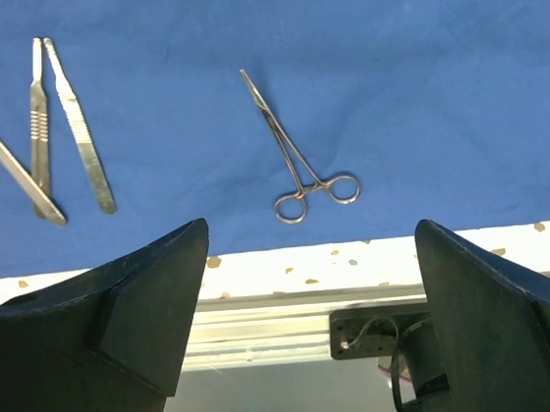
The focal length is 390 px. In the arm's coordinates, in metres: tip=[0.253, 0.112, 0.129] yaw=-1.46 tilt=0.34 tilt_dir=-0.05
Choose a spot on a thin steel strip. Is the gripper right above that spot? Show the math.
Thin steel strip: at (70, 103)
Going straight down, the gripper lands at: (303, 119)
Gap right in the picture ≈ -0.142 m
Gap up in the picture ≈ 0.014 m
Picture right, in the arm's axes = (cos(yaw), sin(yaw)) = (cos(-1.46), sin(-1.46)) = (0.111, -0.994)
Picture up, in the arm's axes = (-sin(yaw), cos(yaw)) = (0.994, 0.111)
Move = gap right * picture right + gap up * picture up = -0.142 * (0.111, -0.994) + 0.014 * (0.994, 0.111) = (-0.002, 0.143) m
Goal = tip + move = (0.253, 0.112) + (-0.002, 0.143) = (0.251, 0.255) m
Length of the move = sqrt((-0.002)^2 + 0.143^2) = 0.143 m
Lined up (within 0.02 m)? 0.143 >= 0.02, so no
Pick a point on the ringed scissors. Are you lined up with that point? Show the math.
Ringed scissors: at (325, 185)
Going straight down, the gripper lands at: (303, 119)
Gap right in the picture ≈ 0.015 m
Gap up in the picture ≈ -0.052 m
Picture right, in the arm's axes = (cos(yaw), sin(yaw)) = (cos(-1.46), sin(-1.46)) = (0.111, -0.994)
Picture up, in the arm's axes = (-sin(yaw), cos(yaw)) = (0.994, 0.111)
Move = gap right * picture right + gap up * picture up = 0.015 * (0.111, -0.994) + (-0.052) * (0.994, 0.111) = (-0.050, -0.021) m
Goal = tip + move = (0.253, 0.112) + (-0.050, -0.021) = (0.203, 0.091) m
Length of the move = sqrt((-0.050)^2 + (-0.021)^2) = 0.054 m
Lined up (within 0.02 m)? 0.054 >= 0.02, so no
